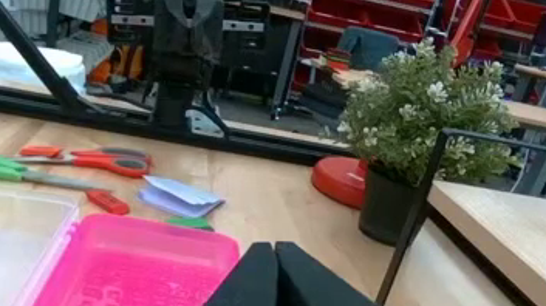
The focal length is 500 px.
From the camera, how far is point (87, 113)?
approximately 70.8 cm
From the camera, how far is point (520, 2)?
approximately 451.4 cm
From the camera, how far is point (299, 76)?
approximately 392.2 cm
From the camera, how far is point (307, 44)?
approximately 414.2 cm
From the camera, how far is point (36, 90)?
approximately 77.2 cm
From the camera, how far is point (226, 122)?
approximately 82.3 cm
